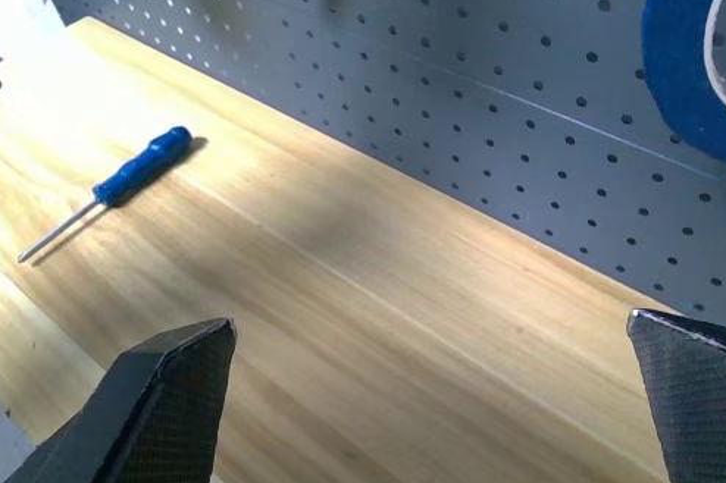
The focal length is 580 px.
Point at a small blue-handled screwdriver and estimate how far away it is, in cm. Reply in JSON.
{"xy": [168, 147], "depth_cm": 44.8}
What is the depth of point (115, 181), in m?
0.430
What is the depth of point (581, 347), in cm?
32.8
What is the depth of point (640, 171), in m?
0.310
